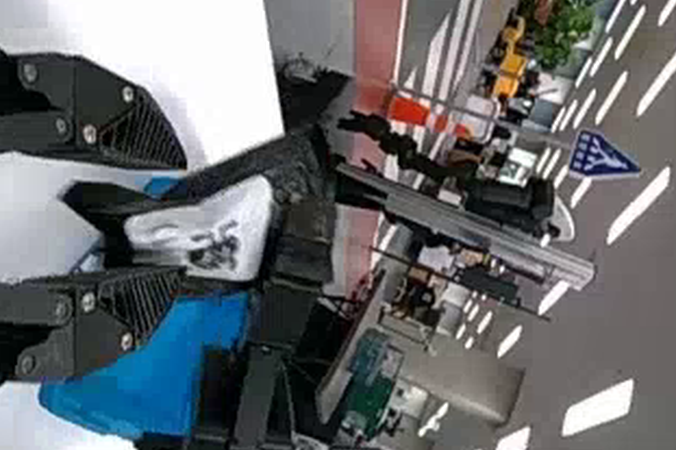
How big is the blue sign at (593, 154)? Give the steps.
Actual size ≈ 43.3 cm
Endpoints: (571, 151), (634, 161)
Apparent size = √((634 − 571)² + (161 − 151)²) = 64 px
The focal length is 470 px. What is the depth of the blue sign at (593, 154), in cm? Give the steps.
Distance from the camera = focal length × actual size / apparent size = 470 × 43.3 / 64 = 318.0 cm
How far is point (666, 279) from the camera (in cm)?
390.9
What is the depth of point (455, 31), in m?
5.50
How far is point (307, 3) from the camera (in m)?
2.16
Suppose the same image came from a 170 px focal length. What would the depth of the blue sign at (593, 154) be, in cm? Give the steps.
Distance from the camera = focal length × actual size / apparent size = 170 × 43.3 / 64 = 115.0 cm
